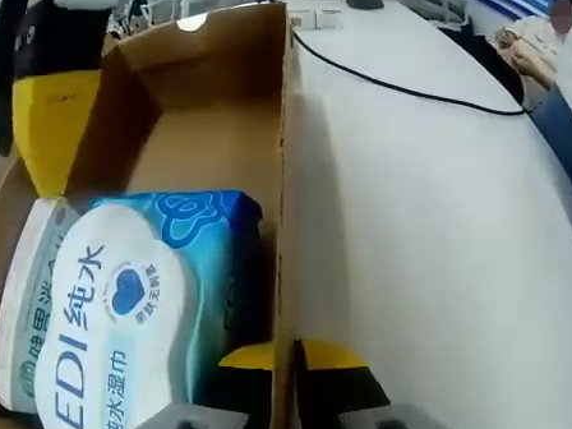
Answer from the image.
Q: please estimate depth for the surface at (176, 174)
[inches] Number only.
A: 7.4
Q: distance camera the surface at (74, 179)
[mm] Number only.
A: 141
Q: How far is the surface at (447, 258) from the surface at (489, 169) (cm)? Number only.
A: 10.1
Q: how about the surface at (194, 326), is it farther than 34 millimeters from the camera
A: yep
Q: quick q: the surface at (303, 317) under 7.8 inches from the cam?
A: yep
